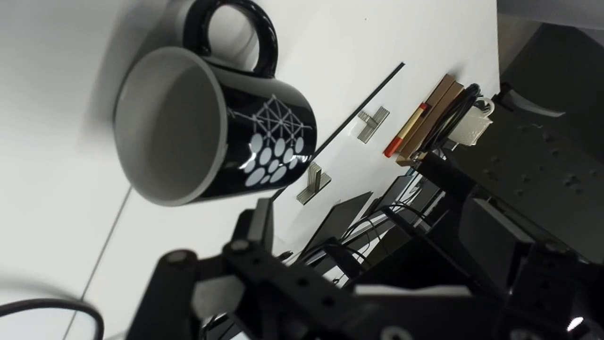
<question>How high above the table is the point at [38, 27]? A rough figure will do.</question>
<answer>Its height is 0 millimetres.</answer>
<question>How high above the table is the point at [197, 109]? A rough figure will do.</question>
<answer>It's 15 millimetres up.</answer>
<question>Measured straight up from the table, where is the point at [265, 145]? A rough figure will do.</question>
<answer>Its height is 85 millimetres.</answer>
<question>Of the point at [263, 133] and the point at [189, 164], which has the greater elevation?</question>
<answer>It's the point at [263, 133].</answer>
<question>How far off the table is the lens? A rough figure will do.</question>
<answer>The camera is at 176 millimetres.</answer>
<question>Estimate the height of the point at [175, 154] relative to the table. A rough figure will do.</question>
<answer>Its height is 34 millimetres.</answer>
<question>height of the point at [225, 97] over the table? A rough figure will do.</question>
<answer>It's 72 millimetres up.</answer>
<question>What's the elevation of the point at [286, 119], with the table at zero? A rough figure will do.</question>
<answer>Its height is 76 millimetres.</answer>
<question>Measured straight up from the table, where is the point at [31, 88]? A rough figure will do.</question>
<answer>Its height is 0 millimetres.</answer>
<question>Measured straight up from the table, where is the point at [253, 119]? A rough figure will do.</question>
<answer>It's 78 millimetres up.</answer>
